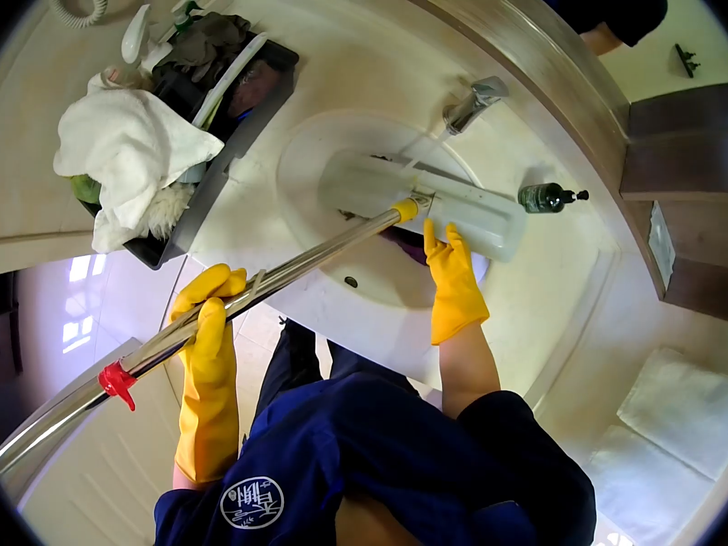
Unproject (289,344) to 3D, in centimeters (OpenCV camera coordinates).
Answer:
(-22.1, 21.3, 79.4)

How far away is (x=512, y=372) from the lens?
59.8cm

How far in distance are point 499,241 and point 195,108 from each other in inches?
23.63

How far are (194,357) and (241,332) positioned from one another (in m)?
1.117

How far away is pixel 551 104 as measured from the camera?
24.5cm

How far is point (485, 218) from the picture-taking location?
1.656ft

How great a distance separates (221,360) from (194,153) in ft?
0.927

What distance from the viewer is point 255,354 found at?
47.98 inches

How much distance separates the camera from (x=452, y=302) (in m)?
0.449

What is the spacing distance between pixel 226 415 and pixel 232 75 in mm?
462

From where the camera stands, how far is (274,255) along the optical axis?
1.593 feet

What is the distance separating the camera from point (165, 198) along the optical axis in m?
0.323

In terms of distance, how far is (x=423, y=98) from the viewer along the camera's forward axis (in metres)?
0.483

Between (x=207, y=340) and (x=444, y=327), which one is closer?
(x=207, y=340)

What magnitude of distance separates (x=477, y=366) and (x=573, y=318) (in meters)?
0.464

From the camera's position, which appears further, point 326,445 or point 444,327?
point 444,327

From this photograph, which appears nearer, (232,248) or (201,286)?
(201,286)

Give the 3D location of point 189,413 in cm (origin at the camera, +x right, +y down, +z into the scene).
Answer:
(-19.5, 15.8, 23.8)

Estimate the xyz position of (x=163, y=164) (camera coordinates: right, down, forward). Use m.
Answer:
(-0.278, -0.148, 0.291)

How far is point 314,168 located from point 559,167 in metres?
0.545

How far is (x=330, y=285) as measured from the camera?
507 millimetres
